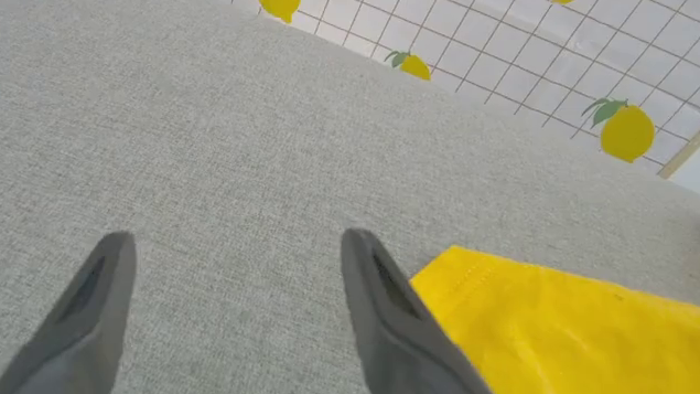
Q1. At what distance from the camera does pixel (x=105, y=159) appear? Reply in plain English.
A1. Around 8.6 inches.

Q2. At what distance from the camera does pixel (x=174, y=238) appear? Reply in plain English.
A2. Around 7.9 inches.

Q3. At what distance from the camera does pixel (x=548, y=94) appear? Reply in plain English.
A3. Around 37.2 inches.

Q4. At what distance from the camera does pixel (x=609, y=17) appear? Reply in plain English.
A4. Around 34.2 inches.

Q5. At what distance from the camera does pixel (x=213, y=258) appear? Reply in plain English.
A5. Around 7.9 inches.

